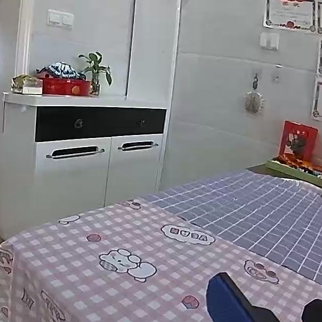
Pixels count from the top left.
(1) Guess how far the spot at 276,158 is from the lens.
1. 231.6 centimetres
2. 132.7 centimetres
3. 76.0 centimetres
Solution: 2
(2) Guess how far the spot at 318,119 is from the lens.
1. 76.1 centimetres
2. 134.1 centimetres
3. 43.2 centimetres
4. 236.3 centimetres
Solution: 2
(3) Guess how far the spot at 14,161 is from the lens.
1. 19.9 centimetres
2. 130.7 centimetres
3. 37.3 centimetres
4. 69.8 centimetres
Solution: 2
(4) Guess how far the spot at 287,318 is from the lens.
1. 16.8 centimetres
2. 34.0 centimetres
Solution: 2
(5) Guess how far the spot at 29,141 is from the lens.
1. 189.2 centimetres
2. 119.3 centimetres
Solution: 2
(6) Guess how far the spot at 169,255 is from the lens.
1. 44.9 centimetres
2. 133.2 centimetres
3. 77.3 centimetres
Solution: 1
